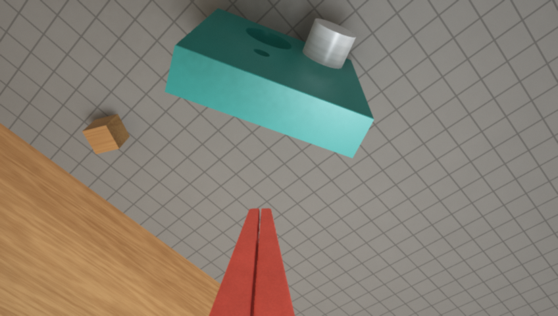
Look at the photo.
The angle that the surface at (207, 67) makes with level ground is 0°.
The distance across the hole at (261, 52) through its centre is 0.6 in.
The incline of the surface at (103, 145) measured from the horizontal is 0°.
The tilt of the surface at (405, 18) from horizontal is 0°.
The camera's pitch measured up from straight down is 31°.
